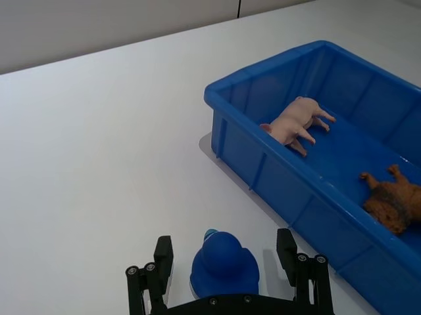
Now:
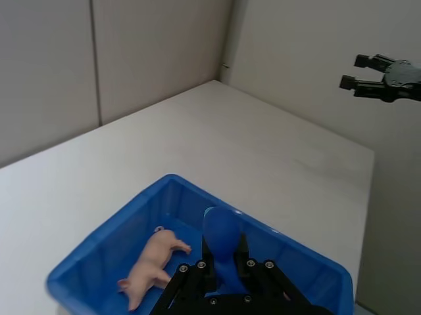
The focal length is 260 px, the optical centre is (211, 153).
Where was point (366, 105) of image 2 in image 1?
out of view
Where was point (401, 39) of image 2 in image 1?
out of view
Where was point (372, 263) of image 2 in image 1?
out of view
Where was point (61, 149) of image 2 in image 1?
[202, 31]
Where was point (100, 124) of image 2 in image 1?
[238, 16]
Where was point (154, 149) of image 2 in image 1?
[292, 43]
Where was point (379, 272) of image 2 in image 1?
out of view
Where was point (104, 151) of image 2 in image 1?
[242, 38]
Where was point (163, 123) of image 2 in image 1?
[302, 23]
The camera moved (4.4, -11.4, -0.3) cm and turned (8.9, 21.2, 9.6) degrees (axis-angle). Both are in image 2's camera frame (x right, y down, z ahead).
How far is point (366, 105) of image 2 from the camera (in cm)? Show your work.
In image 1: out of view, so can't triangulate
Depth ≈ 63.1 cm
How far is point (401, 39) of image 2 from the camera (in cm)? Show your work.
In image 1: out of view, so can't triangulate
Depth ≈ 54.6 cm
